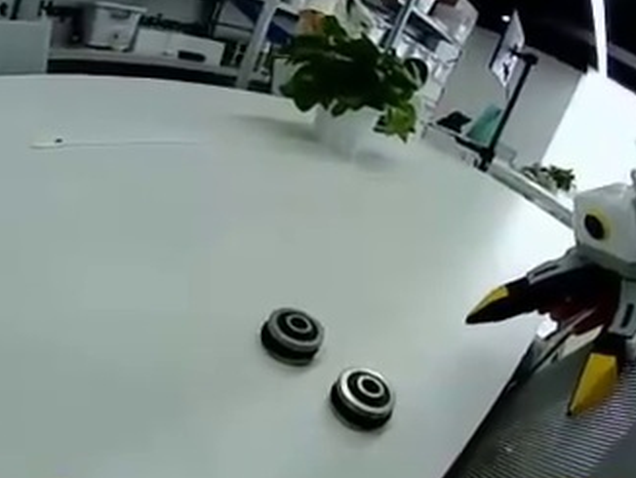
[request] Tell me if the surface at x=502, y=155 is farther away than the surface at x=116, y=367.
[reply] yep
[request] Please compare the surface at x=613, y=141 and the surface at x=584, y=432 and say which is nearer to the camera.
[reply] the surface at x=584, y=432
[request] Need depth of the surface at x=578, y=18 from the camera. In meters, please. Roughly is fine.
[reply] 3.7 metres
